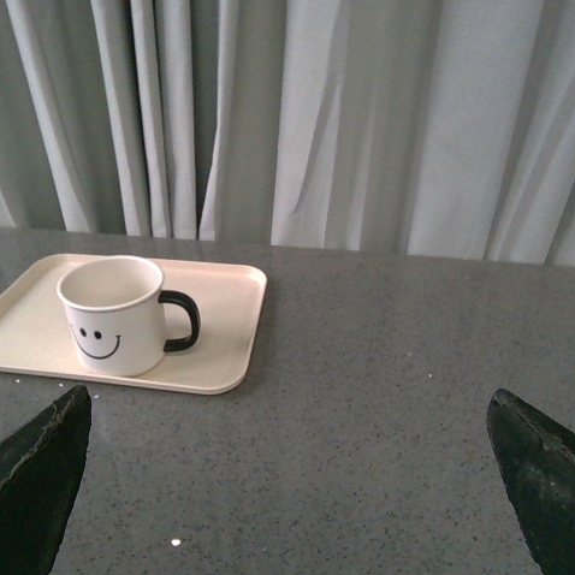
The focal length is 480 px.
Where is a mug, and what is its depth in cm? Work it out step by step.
Pixel: (112, 315)
Edges: (72, 331), (187, 295)
Span in the image = √((187 - 72)² + (331 - 295)²) = 121 px
Actual span ≈ 10.5 cm
Depth = focal length · actual span / span in the image = 480 · 10.5 / 121 = 41.7 cm
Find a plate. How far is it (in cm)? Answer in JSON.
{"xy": [11, 331], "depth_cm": 51.7}
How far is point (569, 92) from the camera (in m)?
0.494
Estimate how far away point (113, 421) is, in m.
0.409
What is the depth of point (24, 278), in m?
0.589
